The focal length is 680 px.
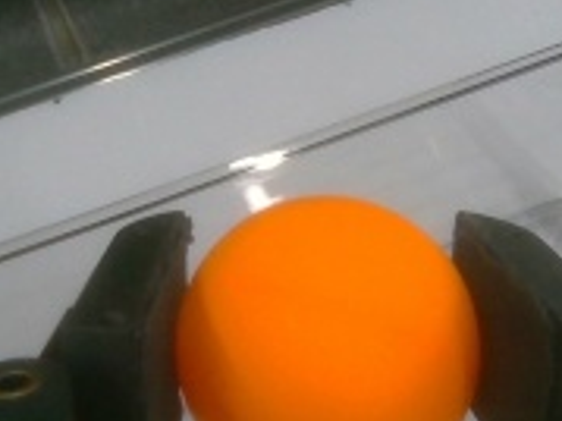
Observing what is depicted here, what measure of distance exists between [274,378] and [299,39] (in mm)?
218

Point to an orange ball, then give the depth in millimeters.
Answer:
(324, 344), 78 millimeters

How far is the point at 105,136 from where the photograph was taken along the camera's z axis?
0.248 metres

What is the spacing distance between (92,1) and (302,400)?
1.304 m

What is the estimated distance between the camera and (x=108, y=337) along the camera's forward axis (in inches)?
2.70

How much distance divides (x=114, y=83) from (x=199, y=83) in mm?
33

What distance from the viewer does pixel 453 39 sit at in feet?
0.911

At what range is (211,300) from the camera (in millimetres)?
84

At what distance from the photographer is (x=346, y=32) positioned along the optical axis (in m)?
0.279

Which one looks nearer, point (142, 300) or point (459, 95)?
point (142, 300)

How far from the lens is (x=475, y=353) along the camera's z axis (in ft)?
0.282

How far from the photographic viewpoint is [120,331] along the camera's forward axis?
0.069 meters

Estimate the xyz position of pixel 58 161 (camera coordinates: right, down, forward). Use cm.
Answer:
(-8.0, -1.7, 24.1)

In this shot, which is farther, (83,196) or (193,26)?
(193,26)

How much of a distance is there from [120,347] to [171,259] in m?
0.020

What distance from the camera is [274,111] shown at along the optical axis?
25.6 centimetres

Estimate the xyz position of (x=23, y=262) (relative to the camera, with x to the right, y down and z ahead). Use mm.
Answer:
(-53, 11, 138)

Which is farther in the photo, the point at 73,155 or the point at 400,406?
the point at 73,155
